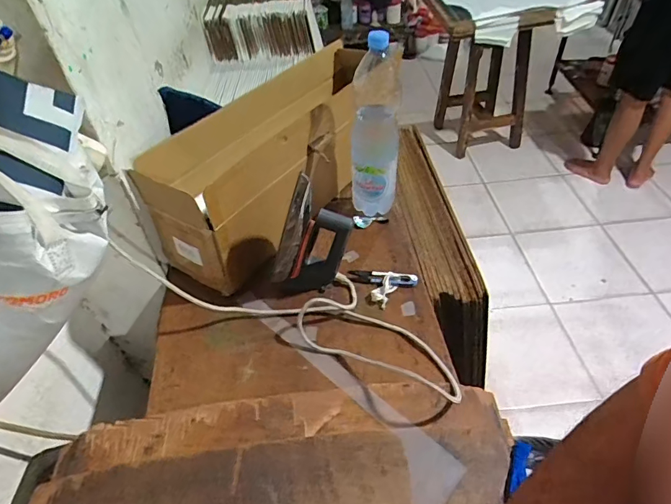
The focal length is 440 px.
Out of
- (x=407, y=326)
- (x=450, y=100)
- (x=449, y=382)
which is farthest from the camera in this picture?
(x=450, y=100)

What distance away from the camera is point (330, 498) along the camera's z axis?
1.757 ft

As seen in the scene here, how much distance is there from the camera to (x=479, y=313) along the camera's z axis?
0.765 metres

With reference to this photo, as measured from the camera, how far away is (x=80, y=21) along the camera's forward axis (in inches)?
24.13

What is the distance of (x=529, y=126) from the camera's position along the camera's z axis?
8.455 feet

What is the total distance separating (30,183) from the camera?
357 mm

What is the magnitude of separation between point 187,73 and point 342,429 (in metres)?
1.610

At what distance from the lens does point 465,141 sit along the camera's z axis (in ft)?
8.013

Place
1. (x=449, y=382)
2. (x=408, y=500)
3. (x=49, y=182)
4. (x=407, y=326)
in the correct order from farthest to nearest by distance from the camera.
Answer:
(x=407, y=326) → (x=449, y=382) → (x=408, y=500) → (x=49, y=182)

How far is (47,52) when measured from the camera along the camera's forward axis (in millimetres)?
534

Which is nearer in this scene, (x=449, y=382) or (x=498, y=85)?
(x=449, y=382)

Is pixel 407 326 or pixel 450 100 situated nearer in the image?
pixel 407 326

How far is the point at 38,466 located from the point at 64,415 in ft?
0.354

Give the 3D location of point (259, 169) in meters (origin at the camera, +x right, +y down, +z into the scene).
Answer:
(-0.121, -0.131, 0.704)

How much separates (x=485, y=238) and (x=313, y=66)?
4.287 feet

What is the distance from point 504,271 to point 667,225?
2.619 feet

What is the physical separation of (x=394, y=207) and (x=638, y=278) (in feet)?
4.695

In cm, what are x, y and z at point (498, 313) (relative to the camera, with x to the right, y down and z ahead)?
(62.8, 23.6, 169.9)

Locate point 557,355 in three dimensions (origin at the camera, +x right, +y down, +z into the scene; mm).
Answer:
(780, 363, 1550)

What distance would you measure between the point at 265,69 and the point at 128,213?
1.720 meters

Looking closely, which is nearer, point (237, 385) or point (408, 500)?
point (408, 500)

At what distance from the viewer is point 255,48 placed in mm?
2121

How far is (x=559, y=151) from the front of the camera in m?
2.469
